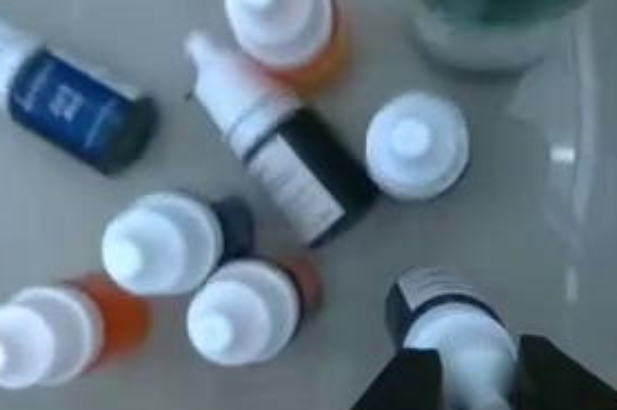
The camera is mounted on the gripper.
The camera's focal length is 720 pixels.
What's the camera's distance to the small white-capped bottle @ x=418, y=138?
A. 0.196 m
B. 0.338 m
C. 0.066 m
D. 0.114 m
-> D.
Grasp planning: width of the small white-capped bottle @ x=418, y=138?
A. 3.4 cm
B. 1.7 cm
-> B.
